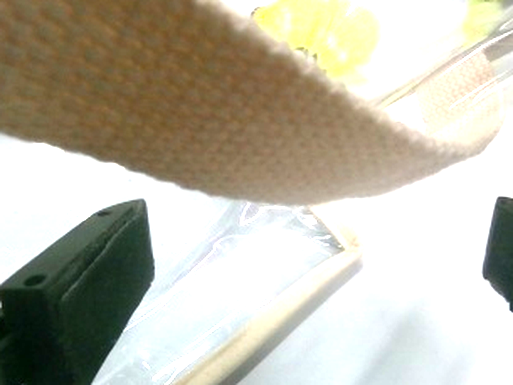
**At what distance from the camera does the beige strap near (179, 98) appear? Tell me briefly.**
Maybe 4.1 cm.

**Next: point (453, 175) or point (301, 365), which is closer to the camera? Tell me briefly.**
Going with point (301, 365).

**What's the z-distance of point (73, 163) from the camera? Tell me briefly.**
It's 21.1 cm away.

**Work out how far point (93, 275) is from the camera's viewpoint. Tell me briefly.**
Roughly 6.7 cm from the viewpoint.

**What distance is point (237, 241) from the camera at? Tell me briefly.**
Roughly 17.9 cm from the viewpoint.

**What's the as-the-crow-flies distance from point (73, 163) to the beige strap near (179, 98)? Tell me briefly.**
About 19.4 cm apart.

